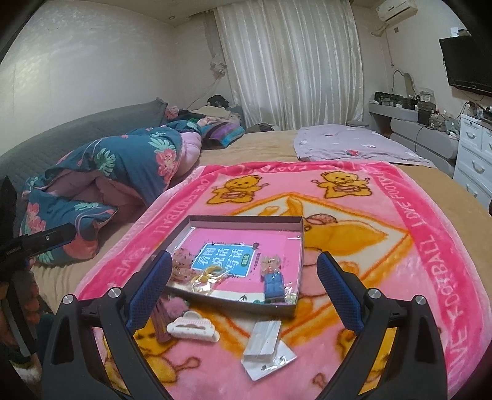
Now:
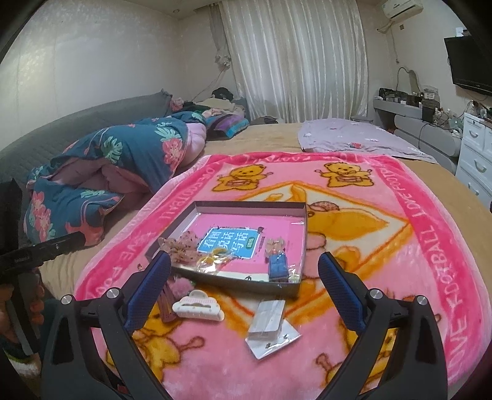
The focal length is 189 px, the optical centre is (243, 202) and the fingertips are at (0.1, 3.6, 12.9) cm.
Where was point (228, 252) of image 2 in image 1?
[223, 270]
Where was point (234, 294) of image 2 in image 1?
[229, 314]
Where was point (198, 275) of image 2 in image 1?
[192, 295]
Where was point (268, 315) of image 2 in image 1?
[263, 337]
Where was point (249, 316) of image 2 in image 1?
[244, 337]
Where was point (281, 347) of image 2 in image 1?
[277, 369]
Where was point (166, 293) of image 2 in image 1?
[160, 312]
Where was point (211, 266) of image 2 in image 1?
[205, 285]
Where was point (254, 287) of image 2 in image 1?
[250, 308]
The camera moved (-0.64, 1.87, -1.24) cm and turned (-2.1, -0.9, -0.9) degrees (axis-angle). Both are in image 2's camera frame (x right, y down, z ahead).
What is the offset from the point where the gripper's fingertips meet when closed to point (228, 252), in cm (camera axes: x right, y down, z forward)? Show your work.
In image 1: (223, 270)
Lens distortion: too large to triangulate
Depth ≈ 35.7 cm
Right of the camera ≈ -3.0 cm
Down from the camera ≈ 9.7 cm
From the fingertips = (right, down, depth) - fingertips = (-3.0, 9.7, 35.7) - (0.1, 3.6, 12.9) = (-3.1, 6.1, 22.8) cm
Between the fingers? no
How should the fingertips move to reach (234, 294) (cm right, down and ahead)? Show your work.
In image 1: (229, 314)
Lens distortion: too large to triangulate
Depth ≈ 28.1 cm
Right of the camera ≈ -1.6 cm
Down from the camera ≈ 15.0 cm
From the fingertips = (right, down, depth) - fingertips = (-1.6, 15.0, 28.1) - (0.1, 3.6, 12.9) = (-1.7, 11.4, 15.2) cm
Between the fingers? no
